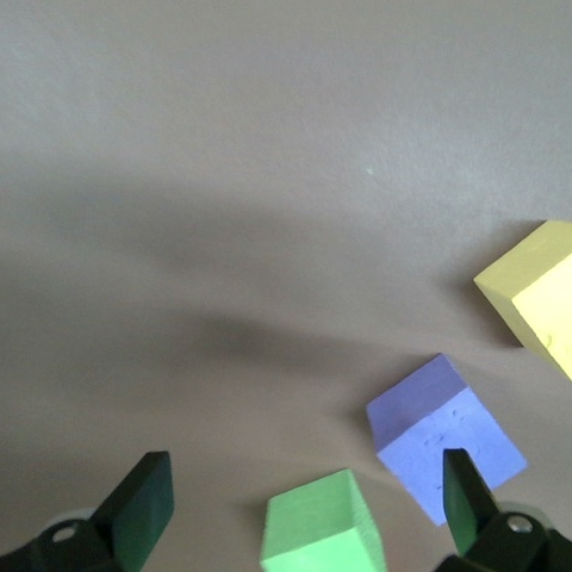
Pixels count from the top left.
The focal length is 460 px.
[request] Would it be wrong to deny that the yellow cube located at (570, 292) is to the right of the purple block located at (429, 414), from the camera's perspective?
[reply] yes
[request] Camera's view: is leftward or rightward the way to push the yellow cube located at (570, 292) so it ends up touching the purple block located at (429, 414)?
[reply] leftward
